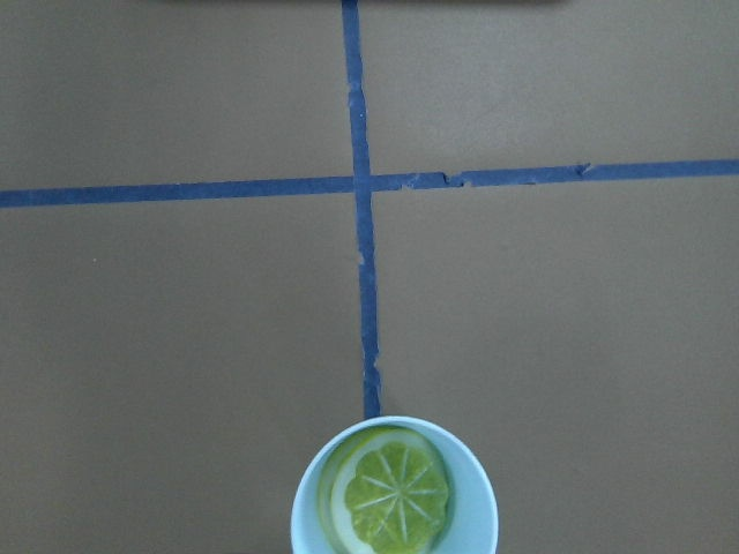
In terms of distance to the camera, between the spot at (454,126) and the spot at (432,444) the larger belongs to the spot at (454,126).
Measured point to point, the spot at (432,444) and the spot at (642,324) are 0.138 m apart.
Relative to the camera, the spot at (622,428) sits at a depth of 0.288 m.
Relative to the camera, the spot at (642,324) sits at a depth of 0.298 m.
